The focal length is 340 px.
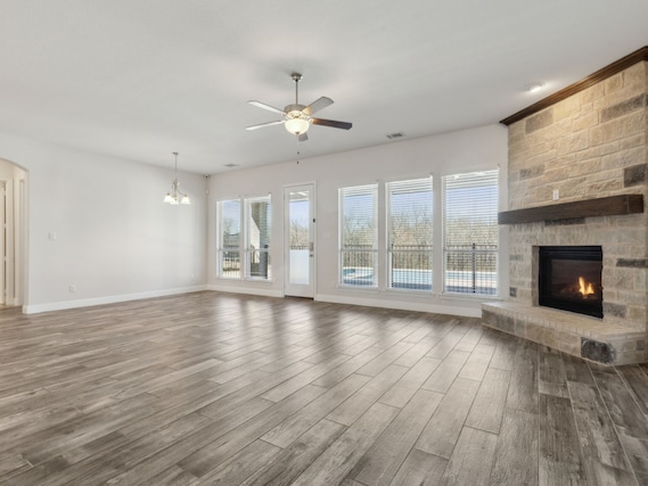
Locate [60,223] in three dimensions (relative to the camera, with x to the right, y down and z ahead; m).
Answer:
(-4.67, -0.34, 6.27)

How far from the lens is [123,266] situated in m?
7.18

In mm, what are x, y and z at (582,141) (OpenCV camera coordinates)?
(2927, -1146, 3817)

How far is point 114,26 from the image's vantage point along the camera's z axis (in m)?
2.86

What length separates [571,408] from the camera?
2.31 meters

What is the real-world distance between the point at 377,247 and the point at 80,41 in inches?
189

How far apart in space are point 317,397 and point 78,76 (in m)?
3.99

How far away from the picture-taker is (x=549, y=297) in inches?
173

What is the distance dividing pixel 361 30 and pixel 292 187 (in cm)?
469

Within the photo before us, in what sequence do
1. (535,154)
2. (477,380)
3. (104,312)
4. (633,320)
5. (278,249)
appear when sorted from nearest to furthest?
1. (477,380)
2. (633,320)
3. (535,154)
4. (104,312)
5. (278,249)

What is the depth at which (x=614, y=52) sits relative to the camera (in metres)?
3.19

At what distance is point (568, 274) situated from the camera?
419cm

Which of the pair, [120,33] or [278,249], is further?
[278,249]

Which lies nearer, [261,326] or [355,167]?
[261,326]

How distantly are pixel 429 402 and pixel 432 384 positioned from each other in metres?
0.33

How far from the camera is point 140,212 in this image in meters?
7.47

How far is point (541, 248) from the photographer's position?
14.8 ft

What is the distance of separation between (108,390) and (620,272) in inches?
189

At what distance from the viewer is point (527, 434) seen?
1993 mm

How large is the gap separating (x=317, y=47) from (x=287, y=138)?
275 centimetres

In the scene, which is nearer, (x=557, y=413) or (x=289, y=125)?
(x=557, y=413)

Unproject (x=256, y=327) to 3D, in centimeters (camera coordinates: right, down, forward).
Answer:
(-91, 115, 474)

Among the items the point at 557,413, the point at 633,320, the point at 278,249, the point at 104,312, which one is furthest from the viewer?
the point at 278,249
